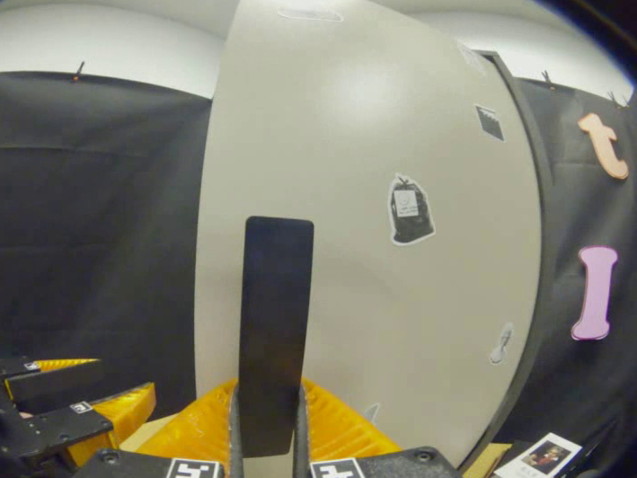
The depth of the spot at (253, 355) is 12 cm.
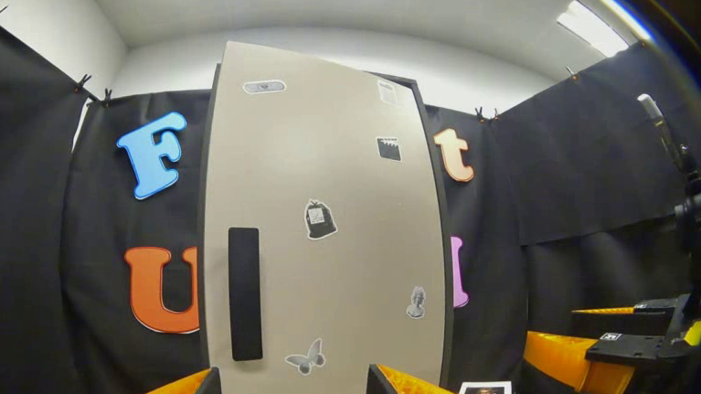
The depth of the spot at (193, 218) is 76 cm.
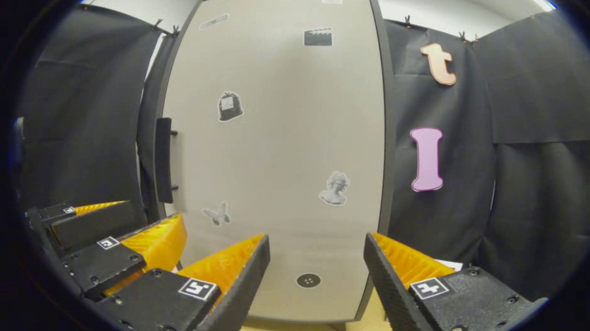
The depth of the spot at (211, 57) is 24 cm.
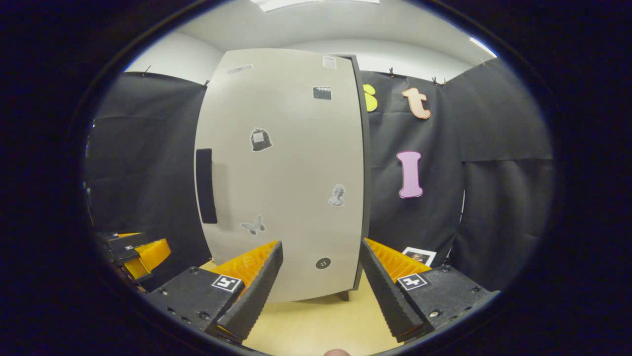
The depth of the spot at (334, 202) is 33 cm.
